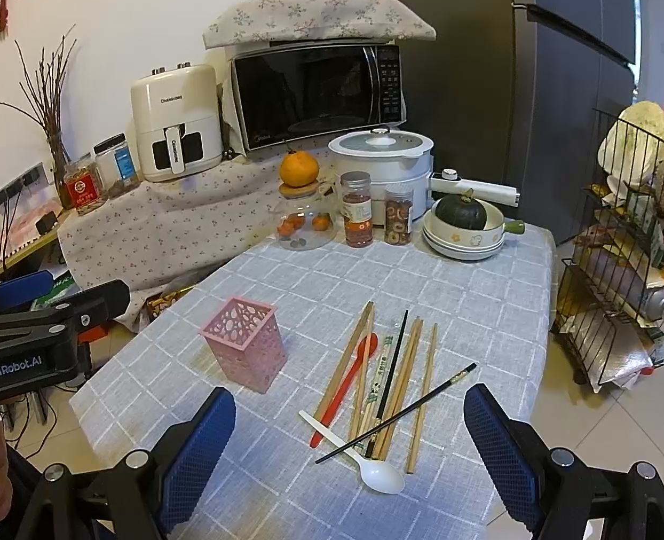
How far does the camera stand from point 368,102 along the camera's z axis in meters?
0.804

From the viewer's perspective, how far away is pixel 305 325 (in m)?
0.509

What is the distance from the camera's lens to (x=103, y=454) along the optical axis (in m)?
0.332

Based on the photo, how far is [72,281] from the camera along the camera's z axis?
28.42 inches

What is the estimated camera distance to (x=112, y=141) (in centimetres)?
67.2

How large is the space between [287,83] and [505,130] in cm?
57.0

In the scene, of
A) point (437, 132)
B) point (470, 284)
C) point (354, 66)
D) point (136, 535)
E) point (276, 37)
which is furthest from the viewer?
point (437, 132)

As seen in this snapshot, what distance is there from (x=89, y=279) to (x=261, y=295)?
22.08 inches

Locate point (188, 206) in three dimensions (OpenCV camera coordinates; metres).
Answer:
(-0.378, -0.174, 0.799)

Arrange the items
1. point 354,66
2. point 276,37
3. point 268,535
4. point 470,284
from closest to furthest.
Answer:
1. point 268,535
2. point 470,284
3. point 276,37
4. point 354,66

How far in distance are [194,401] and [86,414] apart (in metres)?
0.217

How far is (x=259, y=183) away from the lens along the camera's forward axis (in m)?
0.852

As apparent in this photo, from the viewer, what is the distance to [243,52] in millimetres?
624

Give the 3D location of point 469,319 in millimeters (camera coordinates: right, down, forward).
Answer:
(216, 75, 481)

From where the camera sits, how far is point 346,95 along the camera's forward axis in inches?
30.43

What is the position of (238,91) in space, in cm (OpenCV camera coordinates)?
(-21.9, -42.1, 66.6)

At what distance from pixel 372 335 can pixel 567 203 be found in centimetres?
93.2

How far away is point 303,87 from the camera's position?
0.723 metres

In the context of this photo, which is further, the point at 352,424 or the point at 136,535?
the point at 352,424

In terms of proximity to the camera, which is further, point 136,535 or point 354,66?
point 354,66

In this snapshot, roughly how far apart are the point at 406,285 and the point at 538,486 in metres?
0.513

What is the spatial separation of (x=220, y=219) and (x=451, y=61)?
820 millimetres
